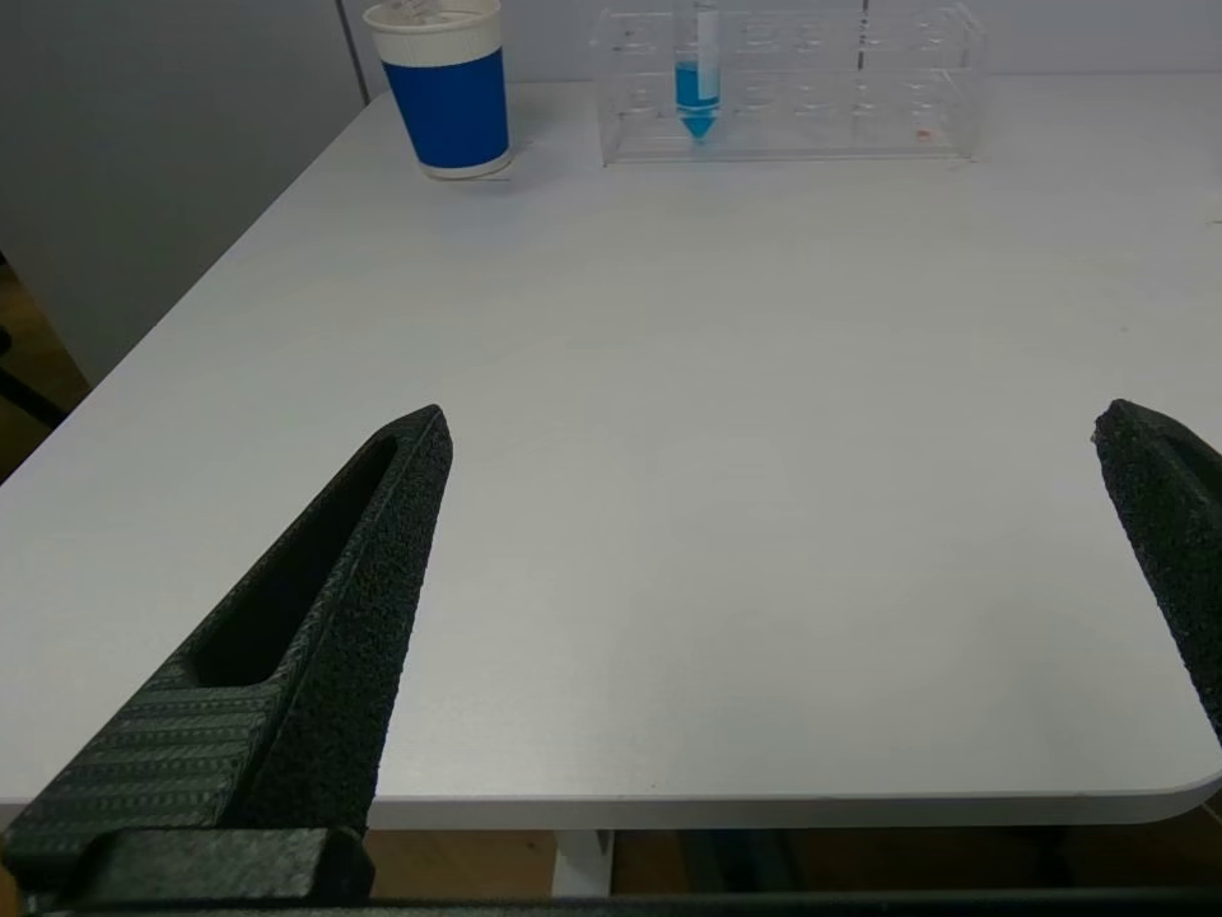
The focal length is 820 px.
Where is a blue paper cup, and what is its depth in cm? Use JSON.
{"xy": [441, 52], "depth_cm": 46.7}
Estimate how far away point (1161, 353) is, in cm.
36.2
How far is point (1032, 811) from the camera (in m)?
0.219
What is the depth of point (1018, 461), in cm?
31.2
